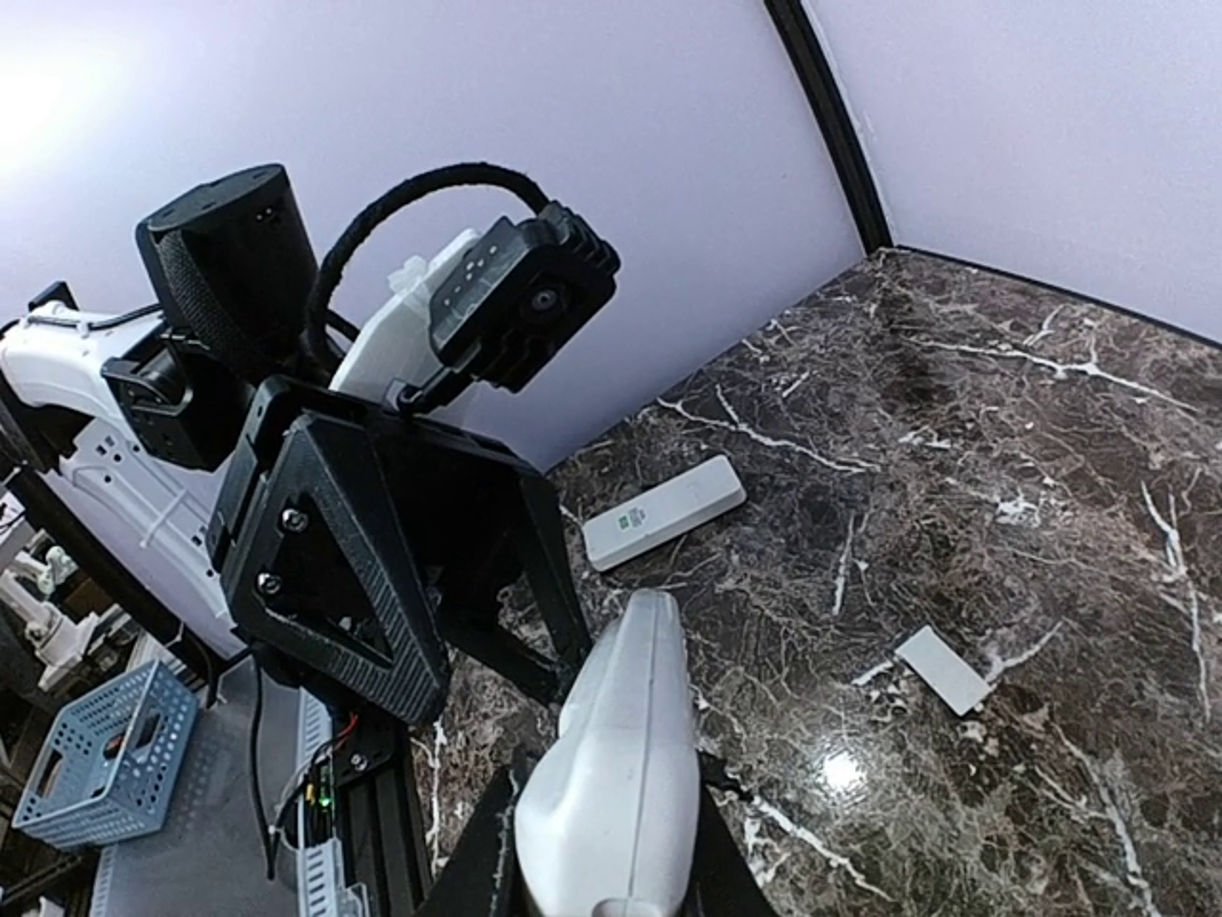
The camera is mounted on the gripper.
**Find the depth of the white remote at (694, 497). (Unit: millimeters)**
524

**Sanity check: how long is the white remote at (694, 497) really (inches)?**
5.4

